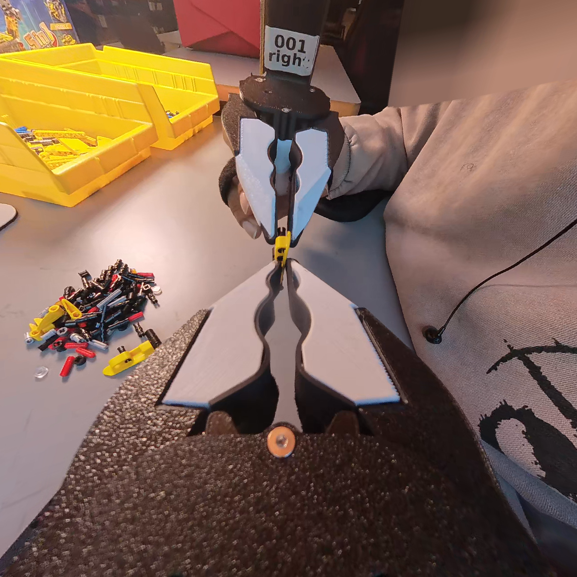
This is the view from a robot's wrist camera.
Of the spot at <332, 212> and the grey table located at <162, 237>, the camera is closer to the grey table located at <162, 237>.
From where the picture was taken, the spot at <223, 316> is about 9.3 centimeters away.
Between the spot at <211, 7> and the spot at <13, 263>, the lens is nearest to the spot at <13, 263>.
The spot at <431, 209> sits 24.5 centimeters from the camera.
The depth of the spot at <26, 164> is 27.8 centimeters.
The camera is separated from the spot at <117, 210> by 33.5 centimeters.
